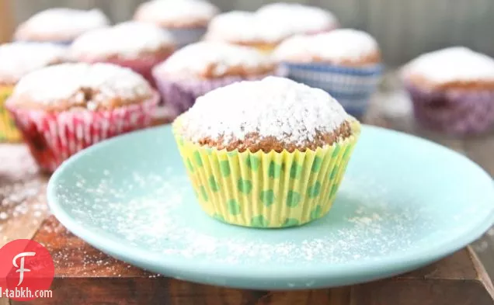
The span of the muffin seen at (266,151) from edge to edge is 3 in.
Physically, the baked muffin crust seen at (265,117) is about 3 in in length.
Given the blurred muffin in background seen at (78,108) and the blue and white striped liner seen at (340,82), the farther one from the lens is the blue and white striped liner.
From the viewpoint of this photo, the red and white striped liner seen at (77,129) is 17 in away.
